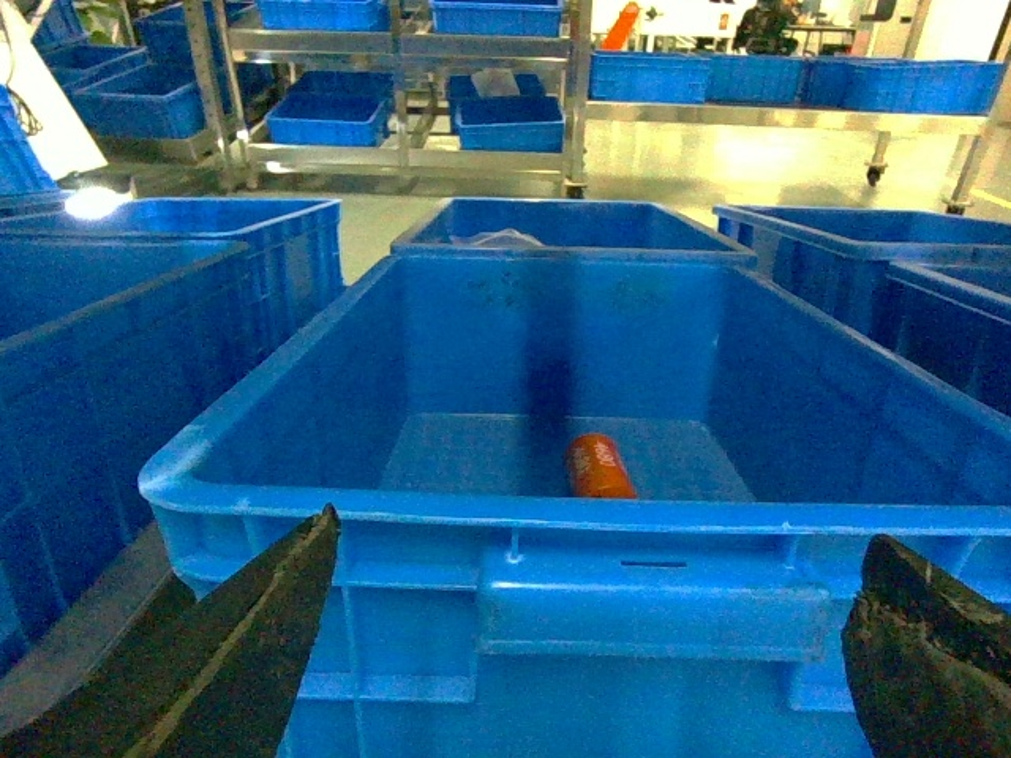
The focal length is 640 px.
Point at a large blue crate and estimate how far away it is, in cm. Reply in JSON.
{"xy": [665, 624], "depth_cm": 18.5}
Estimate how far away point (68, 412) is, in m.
0.356
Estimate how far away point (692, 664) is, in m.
0.212
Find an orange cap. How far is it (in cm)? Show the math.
Location: (597, 474)
Opposite edges: (571, 482), (622, 461)
Apparent size = sqrt((622 - 571)**2 + (482 - 461)**2) = 55 px
Physical size ~ 4.1 cm
Distance from the camera = focal length * physical size / apparent size = 640 * 4.1 / 55 = 47.7 cm
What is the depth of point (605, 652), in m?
0.188
